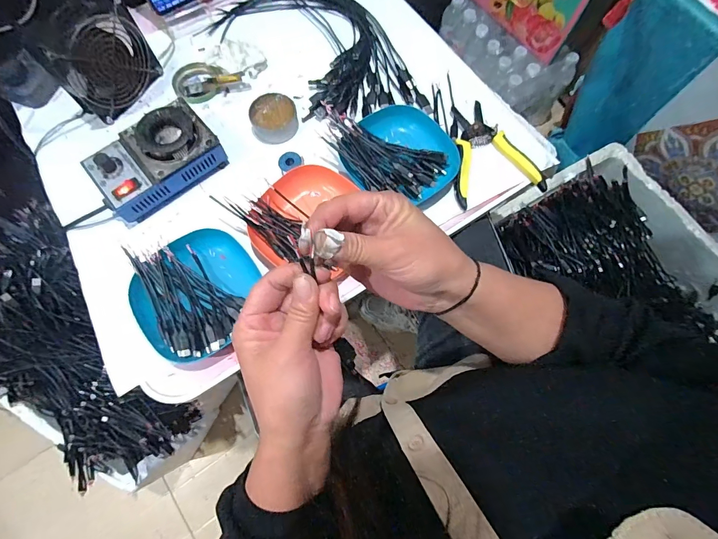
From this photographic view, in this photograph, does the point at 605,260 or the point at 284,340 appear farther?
the point at 605,260

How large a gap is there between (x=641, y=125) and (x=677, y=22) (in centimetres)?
18.9

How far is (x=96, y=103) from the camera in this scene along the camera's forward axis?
49.3cm

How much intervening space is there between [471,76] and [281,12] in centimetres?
31.0

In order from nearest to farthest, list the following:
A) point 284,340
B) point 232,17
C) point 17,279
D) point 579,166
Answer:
1. point 284,340
2. point 232,17
3. point 17,279
4. point 579,166

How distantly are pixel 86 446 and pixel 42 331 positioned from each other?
217 millimetres

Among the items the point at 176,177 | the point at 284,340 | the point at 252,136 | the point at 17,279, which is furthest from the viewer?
the point at 17,279

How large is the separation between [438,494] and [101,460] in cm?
66.1

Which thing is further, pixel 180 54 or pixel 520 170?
pixel 180 54

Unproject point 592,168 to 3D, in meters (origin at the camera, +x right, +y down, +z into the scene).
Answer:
(0.480, -0.208, 0.765)

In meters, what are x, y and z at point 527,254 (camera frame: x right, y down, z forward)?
(0.323, -0.029, 0.710)

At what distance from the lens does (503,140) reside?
1.651 feet

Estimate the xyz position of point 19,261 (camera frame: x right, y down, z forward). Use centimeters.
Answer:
(-60.5, -1.4, 66.0)

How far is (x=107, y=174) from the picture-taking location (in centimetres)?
45.3

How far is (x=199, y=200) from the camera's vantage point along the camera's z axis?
0.489 meters

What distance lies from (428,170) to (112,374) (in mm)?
453

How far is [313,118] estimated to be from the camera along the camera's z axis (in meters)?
0.527

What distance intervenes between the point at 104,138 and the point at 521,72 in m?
0.900

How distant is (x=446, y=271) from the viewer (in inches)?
10.30

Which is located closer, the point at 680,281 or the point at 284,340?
the point at 284,340

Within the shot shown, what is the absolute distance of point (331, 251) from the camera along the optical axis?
24.1 centimetres

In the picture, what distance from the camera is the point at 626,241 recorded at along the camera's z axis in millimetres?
701

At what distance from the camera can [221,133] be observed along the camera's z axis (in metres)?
0.517
